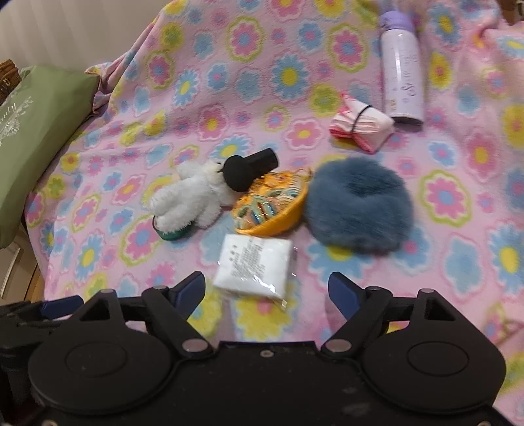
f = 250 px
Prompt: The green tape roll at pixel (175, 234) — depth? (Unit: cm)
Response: 26 cm.

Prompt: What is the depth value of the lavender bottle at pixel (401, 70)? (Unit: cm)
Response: 27 cm.

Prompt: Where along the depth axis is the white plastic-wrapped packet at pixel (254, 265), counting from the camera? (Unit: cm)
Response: 19 cm.

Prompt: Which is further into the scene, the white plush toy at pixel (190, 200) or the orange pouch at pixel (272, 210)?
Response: The white plush toy.

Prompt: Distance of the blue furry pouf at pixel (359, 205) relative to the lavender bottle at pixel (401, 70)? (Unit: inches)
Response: 10 in.

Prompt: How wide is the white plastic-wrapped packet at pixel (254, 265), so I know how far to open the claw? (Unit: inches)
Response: 2 in.

